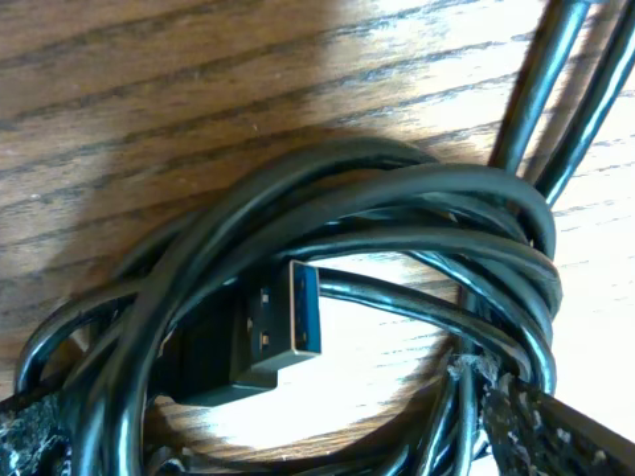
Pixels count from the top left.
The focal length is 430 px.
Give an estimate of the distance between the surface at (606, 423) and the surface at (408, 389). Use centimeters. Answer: About 7.9 cm
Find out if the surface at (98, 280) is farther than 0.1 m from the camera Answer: No
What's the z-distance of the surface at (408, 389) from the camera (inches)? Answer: About 4.6 in
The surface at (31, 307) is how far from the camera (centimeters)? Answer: About 8.0 cm
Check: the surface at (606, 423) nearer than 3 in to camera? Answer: No
